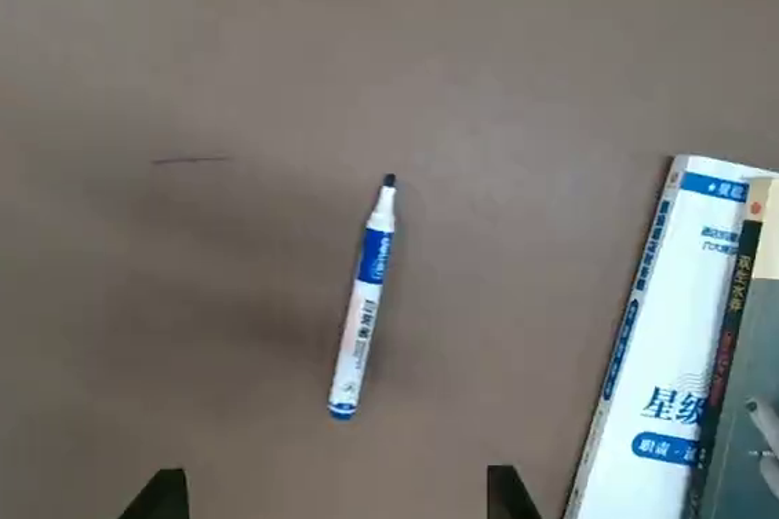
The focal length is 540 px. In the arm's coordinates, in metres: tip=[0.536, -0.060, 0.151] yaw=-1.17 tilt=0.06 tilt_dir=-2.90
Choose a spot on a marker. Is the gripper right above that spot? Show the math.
Marker: pixel (364, 298)
Spot straight below the gripper: (358, 344)
Error right in the image ≈ 0.003 m
Error up in the image ≈ 0.026 m
Image right, in the arm's axes = (cos(yaw), sin(yaw)) = (cos(-1.17), sin(-1.17)) = (0.390, -0.921)
Image up, in the arm's axes = (-sin(yaw), cos(yaw)) = (0.921, 0.390)
Move = error right * image right + error up * image up = 0.003 * (0.390, -0.921) + 0.026 * (0.921, 0.390) = (0.025, 0.007) m
Target = tip + move = (0.536, -0.060) + (0.025, 0.007) = (0.561, -0.053) m
Length of the move = sqrt(0.025^2 + 0.007^2) = 0.026 m
Lined up (within 0.02 m)? 0.026 >= 0.02, so no
